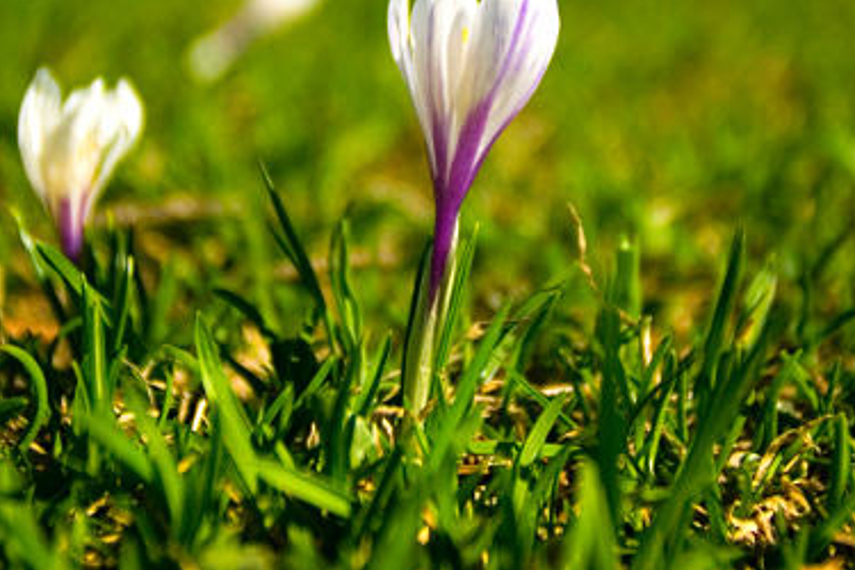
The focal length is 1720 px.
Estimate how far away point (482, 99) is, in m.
0.371
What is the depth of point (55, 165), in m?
0.415
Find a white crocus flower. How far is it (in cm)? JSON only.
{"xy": [463, 101], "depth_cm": 37.3}
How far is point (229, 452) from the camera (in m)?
0.379
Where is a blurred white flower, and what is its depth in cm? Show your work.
Position in the image: (76, 147)
Endpoints: (62, 249), (87, 85)
Apparent size = √((87 - 62)² + (249 - 85)²) = 166 px
Real size ≈ 4.0 cm
Depth = focal length × real size / apparent size = 1720 × 4.0 / 166 = 41.4 cm
